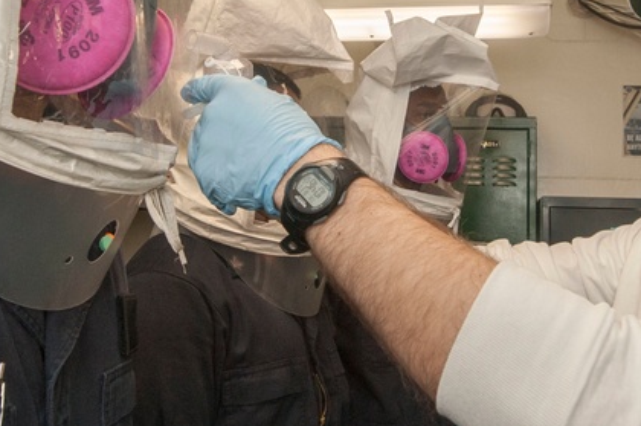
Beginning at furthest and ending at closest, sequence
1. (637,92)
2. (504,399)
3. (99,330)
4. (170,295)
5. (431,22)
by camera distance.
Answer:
1. (637,92)
2. (431,22)
3. (170,295)
4. (99,330)
5. (504,399)

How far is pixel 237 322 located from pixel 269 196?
64 cm

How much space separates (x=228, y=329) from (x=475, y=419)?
842mm

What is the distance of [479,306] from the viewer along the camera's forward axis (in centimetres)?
75

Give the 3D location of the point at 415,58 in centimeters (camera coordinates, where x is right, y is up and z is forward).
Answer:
(24, 38, 184)

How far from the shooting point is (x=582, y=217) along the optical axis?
2755 millimetres

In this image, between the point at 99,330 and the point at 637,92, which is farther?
the point at 637,92

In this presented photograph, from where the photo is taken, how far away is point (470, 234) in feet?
10.1

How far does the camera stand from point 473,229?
3077mm

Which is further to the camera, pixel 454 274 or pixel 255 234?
pixel 255 234

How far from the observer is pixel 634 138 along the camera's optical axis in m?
3.44

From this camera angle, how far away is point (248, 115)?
3.26 feet

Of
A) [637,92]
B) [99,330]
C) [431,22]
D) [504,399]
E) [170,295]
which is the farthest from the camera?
[637,92]

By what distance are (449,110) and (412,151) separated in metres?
0.24

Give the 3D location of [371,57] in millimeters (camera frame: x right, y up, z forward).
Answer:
(135, 401, 1910)

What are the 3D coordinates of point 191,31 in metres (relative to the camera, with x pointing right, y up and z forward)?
(-0.20, 0.29, 1.19)

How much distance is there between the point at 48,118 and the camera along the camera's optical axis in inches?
32.4

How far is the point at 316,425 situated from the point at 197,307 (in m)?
0.38

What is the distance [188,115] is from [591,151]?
2776mm

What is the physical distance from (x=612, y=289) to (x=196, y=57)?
882 millimetres

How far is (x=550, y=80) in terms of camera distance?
355 centimetres

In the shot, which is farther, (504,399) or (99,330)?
(99,330)

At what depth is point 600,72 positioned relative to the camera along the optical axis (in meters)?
3.50
